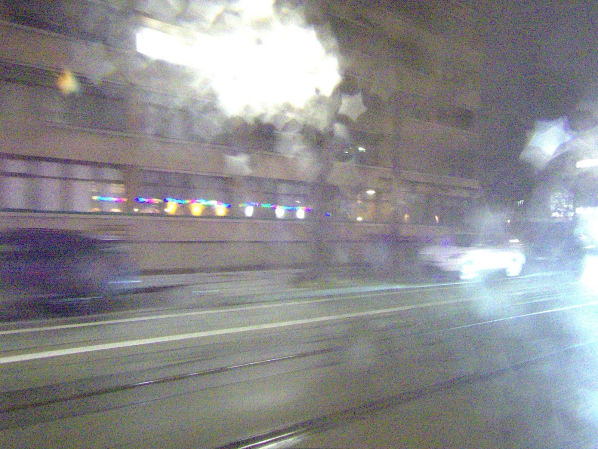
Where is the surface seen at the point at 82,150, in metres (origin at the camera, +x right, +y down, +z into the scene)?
(-10.87, -3.55, 18.86)

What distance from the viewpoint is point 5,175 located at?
1764 centimetres

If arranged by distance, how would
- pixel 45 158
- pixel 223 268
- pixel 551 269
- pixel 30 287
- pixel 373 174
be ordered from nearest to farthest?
pixel 30 287, pixel 223 268, pixel 551 269, pixel 45 158, pixel 373 174

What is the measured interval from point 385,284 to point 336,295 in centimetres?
199

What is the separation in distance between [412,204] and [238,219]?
15655mm

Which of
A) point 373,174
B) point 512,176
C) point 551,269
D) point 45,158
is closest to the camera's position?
point 551,269

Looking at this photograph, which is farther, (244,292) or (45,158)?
(45,158)

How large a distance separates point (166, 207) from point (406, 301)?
16971 millimetres

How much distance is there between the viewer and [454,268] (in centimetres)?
1202

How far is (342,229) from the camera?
87.8 feet

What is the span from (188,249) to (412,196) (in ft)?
74.9

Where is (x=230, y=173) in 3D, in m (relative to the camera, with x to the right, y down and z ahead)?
(-4.17, -3.02, 22.68)

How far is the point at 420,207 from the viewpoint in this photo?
103ft

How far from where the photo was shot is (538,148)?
16202 mm

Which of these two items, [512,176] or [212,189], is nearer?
[512,176]

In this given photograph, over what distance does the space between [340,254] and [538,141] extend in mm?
9918

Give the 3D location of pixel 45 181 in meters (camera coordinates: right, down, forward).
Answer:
(-12.52, -2.04, 18.58)

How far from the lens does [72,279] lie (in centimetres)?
692

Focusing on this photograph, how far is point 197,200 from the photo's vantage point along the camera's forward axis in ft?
73.0

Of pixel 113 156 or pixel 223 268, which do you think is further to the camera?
pixel 113 156

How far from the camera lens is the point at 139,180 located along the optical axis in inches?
806

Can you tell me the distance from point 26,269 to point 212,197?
16.3 meters

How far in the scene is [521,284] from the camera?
1066 cm
